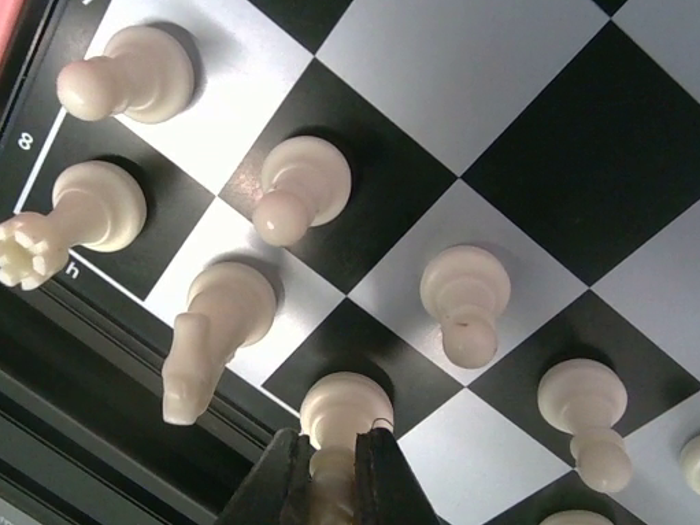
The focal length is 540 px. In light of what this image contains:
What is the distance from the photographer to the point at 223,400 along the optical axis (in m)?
0.123

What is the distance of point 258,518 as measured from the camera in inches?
2.41

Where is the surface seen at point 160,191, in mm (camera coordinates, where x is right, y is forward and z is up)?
(-37, 102, 14)

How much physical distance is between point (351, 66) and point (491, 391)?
0.069 m

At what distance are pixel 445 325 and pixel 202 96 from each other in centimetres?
5.7

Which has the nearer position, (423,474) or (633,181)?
(633,181)

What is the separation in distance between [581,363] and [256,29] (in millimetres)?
84

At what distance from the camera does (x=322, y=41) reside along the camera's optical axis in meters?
0.087

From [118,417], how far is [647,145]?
164 mm

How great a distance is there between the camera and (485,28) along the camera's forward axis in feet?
0.271

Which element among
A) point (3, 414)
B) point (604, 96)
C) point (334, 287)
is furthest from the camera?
point (3, 414)

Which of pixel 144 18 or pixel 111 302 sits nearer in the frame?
pixel 144 18

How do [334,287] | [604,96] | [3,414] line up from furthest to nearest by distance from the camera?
1. [3,414]
2. [334,287]
3. [604,96]

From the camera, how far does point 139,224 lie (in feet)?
0.335

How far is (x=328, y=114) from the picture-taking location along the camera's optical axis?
0.301ft

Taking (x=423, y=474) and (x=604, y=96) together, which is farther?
(x=423, y=474)

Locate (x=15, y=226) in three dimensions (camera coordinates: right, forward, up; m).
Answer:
(-0.051, 0.080, 0.005)

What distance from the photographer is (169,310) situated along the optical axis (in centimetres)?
11.5

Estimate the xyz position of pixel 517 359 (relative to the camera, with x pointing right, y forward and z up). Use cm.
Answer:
(3.3, 10.7, -1.9)

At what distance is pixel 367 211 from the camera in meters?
0.098

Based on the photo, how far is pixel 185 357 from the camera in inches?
3.35

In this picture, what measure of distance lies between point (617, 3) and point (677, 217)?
3.6 centimetres

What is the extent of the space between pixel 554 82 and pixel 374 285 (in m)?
0.047
